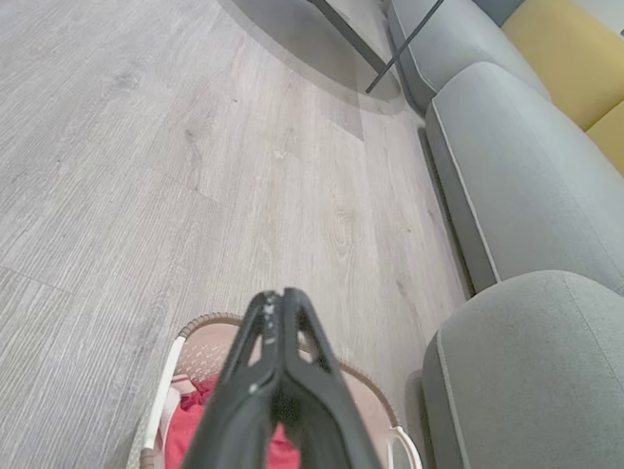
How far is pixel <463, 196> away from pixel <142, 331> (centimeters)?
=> Best guess: 102.0 cm.
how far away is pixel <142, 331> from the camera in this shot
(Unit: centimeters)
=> Somewhere near 60.3 cm.
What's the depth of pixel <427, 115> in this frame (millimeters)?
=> 1788 mm or so.
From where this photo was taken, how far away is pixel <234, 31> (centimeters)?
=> Approximately 140.5 cm.
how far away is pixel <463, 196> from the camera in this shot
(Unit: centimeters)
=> I'd estimate 134.5 cm.
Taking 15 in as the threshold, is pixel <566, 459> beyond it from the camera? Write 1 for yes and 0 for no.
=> 1
